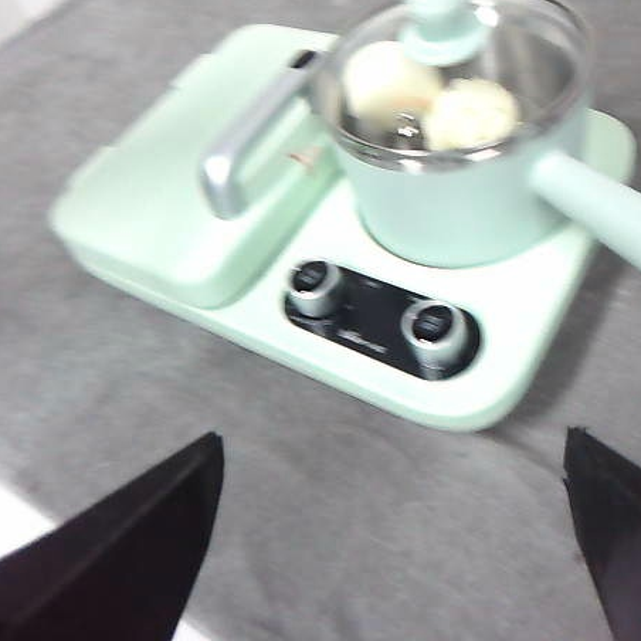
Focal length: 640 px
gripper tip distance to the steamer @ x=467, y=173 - 228 mm
